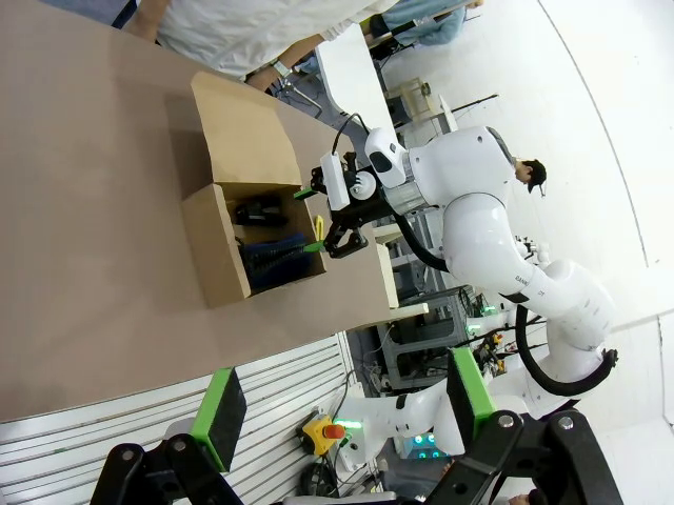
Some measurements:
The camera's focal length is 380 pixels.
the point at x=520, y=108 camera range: 3.82m.
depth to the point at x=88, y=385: 0.38m.
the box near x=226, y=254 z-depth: 0.55m.
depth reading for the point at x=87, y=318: 0.40m.
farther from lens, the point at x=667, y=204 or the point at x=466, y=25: The point at x=466, y=25.
